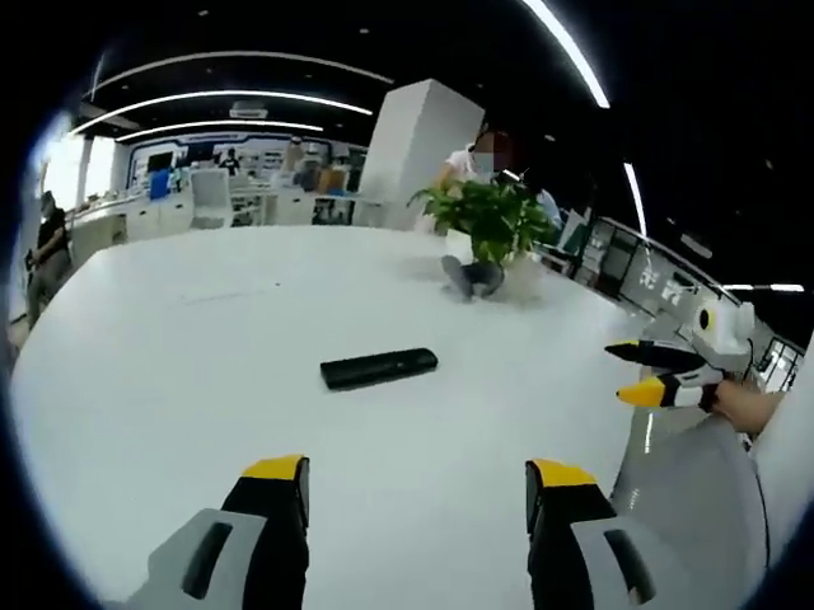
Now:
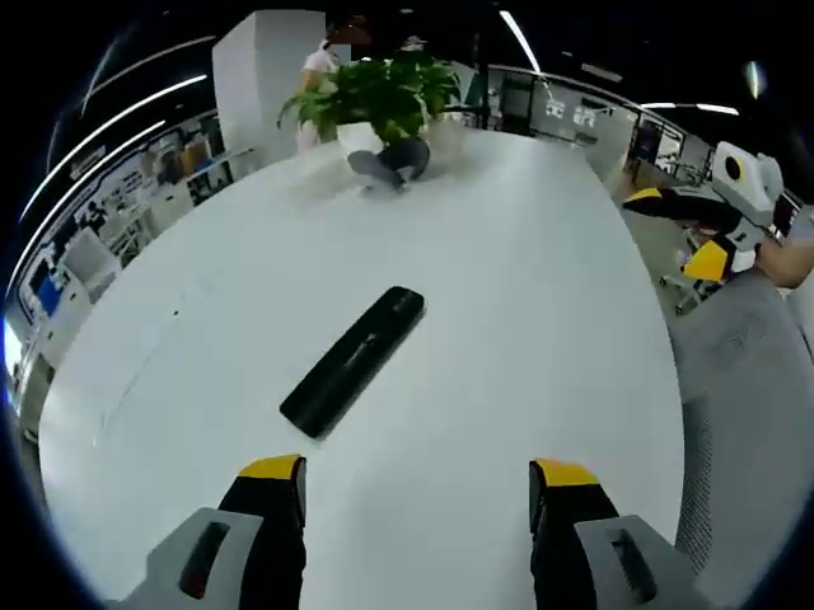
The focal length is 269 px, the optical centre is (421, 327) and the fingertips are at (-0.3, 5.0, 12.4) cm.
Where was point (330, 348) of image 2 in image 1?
[370, 355]
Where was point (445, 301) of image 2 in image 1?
[453, 373]
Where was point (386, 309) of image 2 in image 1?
[413, 356]
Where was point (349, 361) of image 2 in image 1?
[377, 367]
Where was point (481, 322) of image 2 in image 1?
[467, 393]
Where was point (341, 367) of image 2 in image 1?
[370, 367]
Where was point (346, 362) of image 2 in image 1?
[376, 367]
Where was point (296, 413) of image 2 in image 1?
[330, 371]
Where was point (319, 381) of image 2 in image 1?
[354, 366]
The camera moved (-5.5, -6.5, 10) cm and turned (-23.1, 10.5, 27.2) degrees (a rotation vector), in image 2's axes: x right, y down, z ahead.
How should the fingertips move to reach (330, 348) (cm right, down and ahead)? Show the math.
Same point in image 1: (370, 355)
Lens distortion: small
Corrected for the turn = (370, 355) rotated by (23.1, -10.5, -27.2) degrees = (310, 281)
Disparity in y = 281 - 348 = -67 px
Pixels from centre = 281 - 327 = -46 px
Depth = (focal length · move down - pixels from centre · move ahead) / disparity = (269 · (-6.5) - (-46) · 10) / (-67) = (-1748.5 - (-460)) / (-67) = -1288.5 / (-67) = 19.2 cm
Right of the camera ≈ -6.8 cm
Down from the camera ≈ 1.6 cm
Offset = (right, down, depth) - fingertips = (-6.8, 1.6, 19.2) - (-0.3, 5.0, 12.4) = (-6.5, -3.4, 6.8) cm
Is that point where the fingertips would close? no
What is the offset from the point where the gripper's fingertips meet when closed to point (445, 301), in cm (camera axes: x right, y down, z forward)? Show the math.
Same point in image 1: (453, 373)
Lens distortion: small
Corrected for the turn = (453, 373) rotated by (23.1, -10.5, -27.2) degrees = (397, 258)
Disparity in x = 397 - 445 = -48 px
Pixels from centre = 397 - 421 = -24 px
Depth = (focal length · move right - pixels from centre · move ahead) / disparity = (269 · (-5.5) - (-24) · 10) / (-48) = (-1479.5 - (-240)) / (-48) = -1239.5 / (-48) = 25.8 cm
Right of the camera = (x - centre x) · depth / focal length = (445 - 421) · 25.8 / 269 = 2.3 cm
Down from the camera = (y - centre y) · depth / focal length = (301 - 327) · 25.8 / 269 = -2.5 cm
Offset = (right, down, depth) - fingertips = (2.3, -2.5, 25.8) - (-0.3, 5.0, 12.4) = (2.6, -7.5, 13.4) cm
Is that point where the fingertips would close? no
